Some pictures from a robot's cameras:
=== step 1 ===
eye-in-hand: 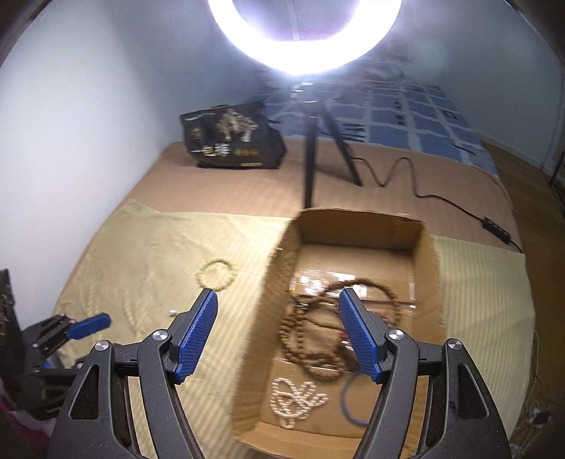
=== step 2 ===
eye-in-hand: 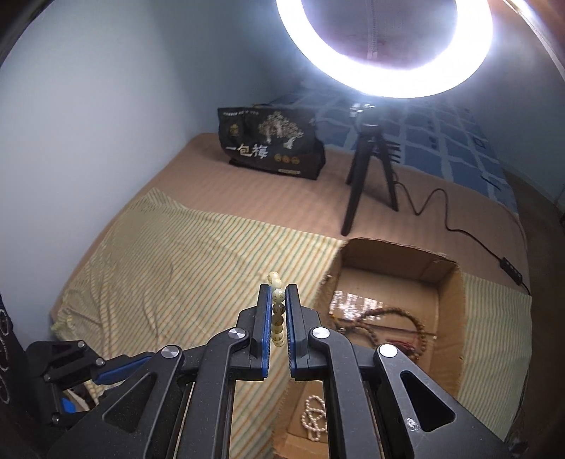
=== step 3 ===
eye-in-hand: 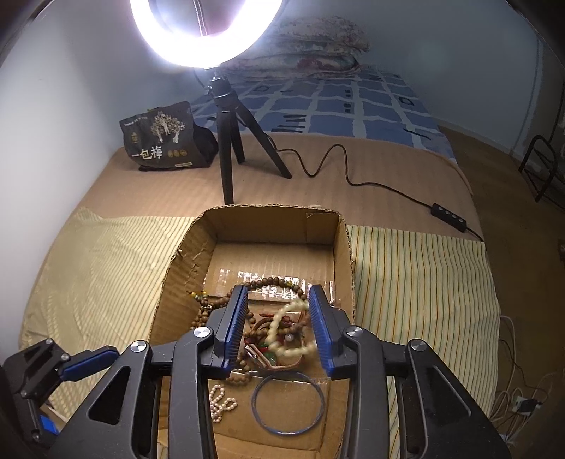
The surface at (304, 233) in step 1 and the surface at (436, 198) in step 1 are 25.4cm apart.
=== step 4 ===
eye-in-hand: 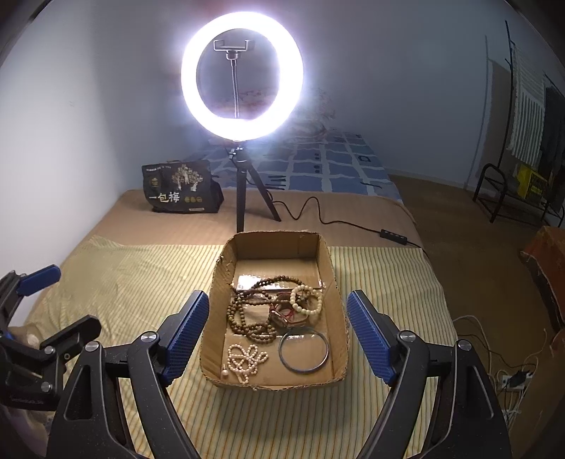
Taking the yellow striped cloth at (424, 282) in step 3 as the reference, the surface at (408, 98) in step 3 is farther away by 40.8cm.
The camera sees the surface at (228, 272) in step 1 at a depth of 30.3cm.
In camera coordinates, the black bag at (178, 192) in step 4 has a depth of 54.3cm.
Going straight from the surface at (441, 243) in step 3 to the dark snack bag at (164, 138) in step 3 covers 52.4cm.
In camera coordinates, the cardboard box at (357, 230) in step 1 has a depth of 25.8cm.
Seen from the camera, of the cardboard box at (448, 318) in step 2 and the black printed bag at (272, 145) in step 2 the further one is the black printed bag.
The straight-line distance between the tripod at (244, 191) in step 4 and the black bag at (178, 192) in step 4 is 22.3cm.
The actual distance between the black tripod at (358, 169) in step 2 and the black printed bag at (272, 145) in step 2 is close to 19.9cm.
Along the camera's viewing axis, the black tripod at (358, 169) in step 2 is 28.5cm out.
